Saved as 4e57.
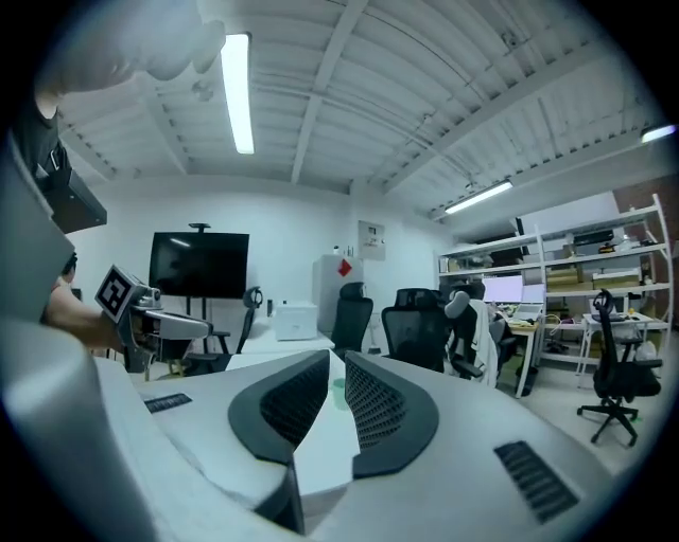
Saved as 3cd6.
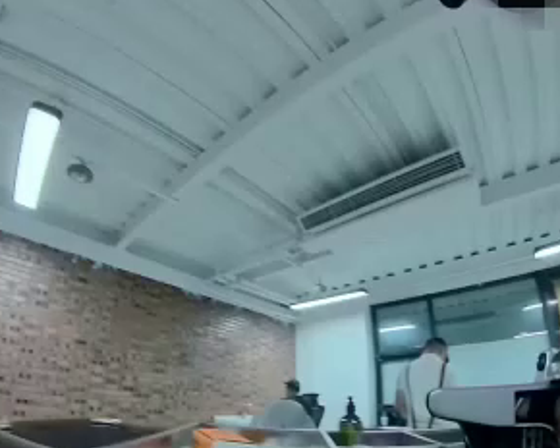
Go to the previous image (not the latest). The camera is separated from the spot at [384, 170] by 9.5 feet.
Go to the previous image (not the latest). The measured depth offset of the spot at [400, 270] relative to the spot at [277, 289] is 2.6 feet.
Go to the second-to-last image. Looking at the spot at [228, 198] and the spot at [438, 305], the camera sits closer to the spot at [438, 305].
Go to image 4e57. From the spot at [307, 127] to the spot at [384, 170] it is 6.0 feet.
